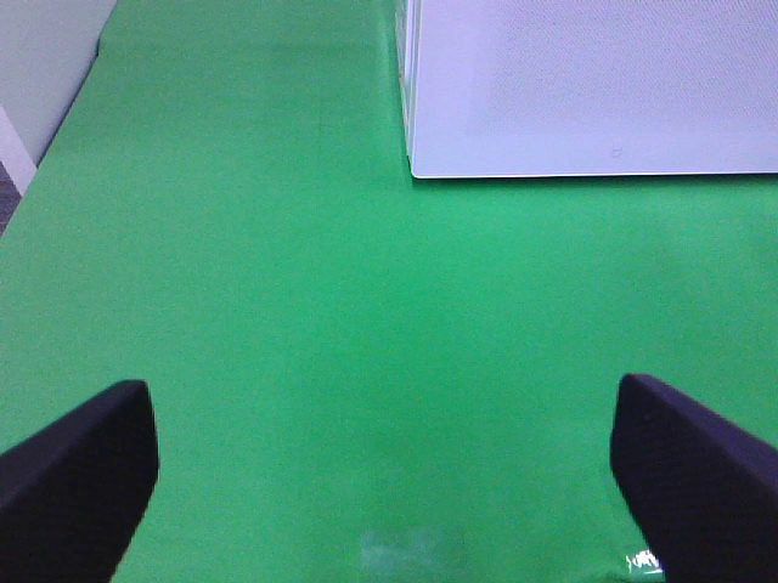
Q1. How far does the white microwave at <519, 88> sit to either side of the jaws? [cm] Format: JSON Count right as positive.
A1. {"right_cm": 11.3}

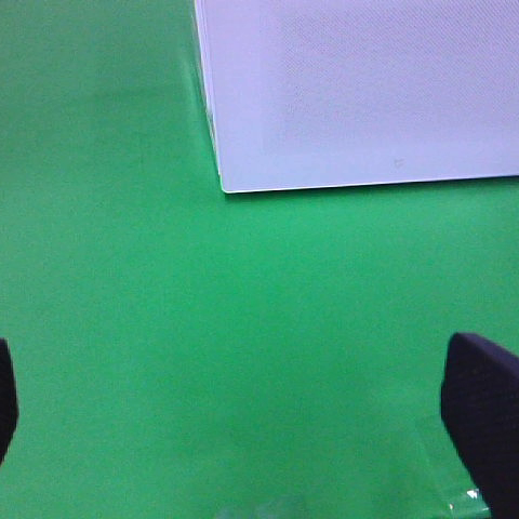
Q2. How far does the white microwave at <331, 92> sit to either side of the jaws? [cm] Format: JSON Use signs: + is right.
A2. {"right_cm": 9.4}

